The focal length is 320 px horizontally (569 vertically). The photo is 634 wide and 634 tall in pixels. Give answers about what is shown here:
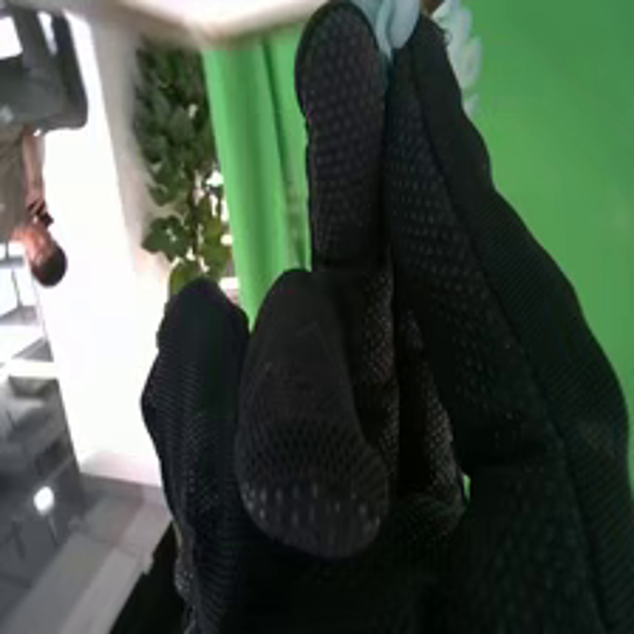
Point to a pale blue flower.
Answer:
(462,49)

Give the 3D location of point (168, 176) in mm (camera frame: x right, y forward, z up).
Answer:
(-1285, 2697, 657)

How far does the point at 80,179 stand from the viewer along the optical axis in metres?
2.551

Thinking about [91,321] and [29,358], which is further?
[29,358]

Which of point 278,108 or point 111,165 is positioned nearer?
point 278,108

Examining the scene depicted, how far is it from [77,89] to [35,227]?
58.0cm

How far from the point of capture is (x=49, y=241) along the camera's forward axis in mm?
2072

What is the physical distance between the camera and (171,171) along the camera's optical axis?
8.808 feet

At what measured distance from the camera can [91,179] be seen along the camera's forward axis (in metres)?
2.539

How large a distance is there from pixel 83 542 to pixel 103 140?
2.145 metres

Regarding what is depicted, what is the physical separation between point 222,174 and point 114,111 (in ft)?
5.835

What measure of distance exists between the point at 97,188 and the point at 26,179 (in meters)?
0.554

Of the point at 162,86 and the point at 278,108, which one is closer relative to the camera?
the point at 278,108

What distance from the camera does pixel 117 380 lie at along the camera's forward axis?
9.455 ft

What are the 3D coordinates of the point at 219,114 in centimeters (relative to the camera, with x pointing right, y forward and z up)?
(-38.5, 121.7, 43.0)

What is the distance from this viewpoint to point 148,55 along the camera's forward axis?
2.516 metres

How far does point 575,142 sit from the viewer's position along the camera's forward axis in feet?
2.925

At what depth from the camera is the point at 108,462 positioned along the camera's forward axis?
10.106ft
